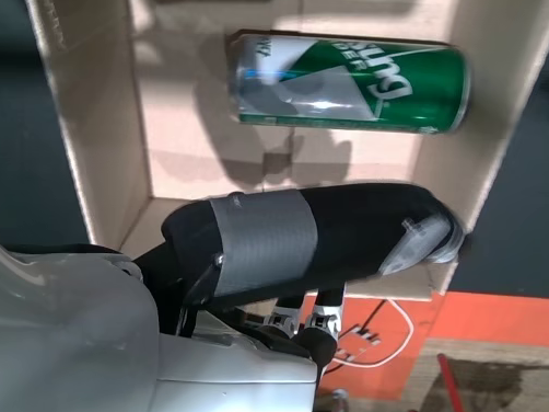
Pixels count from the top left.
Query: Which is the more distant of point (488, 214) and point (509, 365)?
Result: point (509, 365)
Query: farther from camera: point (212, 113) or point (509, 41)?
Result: point (212, 113)
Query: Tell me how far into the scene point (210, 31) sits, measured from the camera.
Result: 27.7 centimeters
